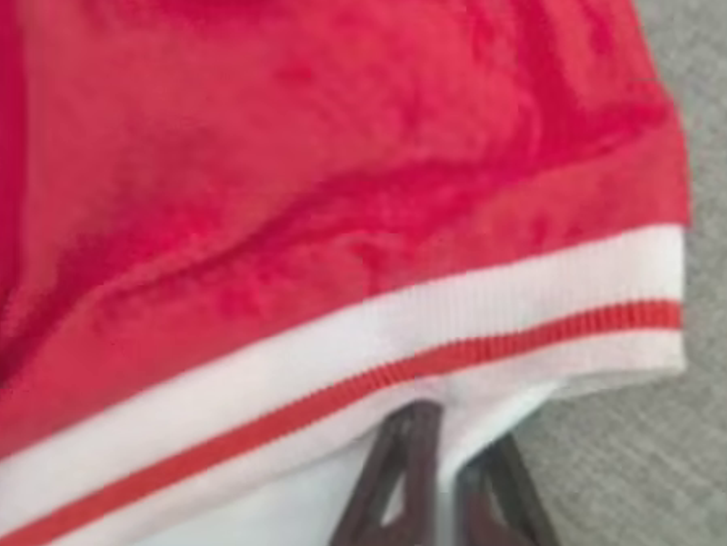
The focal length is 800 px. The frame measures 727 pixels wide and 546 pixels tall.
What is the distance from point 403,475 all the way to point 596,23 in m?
0.06

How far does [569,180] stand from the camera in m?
0.10

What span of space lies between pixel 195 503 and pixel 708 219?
0.07m

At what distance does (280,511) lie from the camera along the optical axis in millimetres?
96

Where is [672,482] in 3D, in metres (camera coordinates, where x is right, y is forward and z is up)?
(0.039, 0.098, -0.027)

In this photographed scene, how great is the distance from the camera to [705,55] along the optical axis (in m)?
0.11

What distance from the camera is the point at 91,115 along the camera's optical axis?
10.2 cm

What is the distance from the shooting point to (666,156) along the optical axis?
97mm

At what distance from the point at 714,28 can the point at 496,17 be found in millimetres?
31

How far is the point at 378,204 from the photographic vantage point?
0.10 meters

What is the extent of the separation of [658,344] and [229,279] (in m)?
0.05

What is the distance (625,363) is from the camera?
0.09 metres

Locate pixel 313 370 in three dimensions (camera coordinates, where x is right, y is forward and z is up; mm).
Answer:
(-6, 97, -12)

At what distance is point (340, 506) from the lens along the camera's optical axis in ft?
0.31

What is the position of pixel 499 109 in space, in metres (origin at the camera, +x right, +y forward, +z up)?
(0.017, 0.102, 0.020)

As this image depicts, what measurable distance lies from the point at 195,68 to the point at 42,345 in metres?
0.04

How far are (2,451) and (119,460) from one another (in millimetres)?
15

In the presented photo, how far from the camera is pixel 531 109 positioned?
0.10 meters
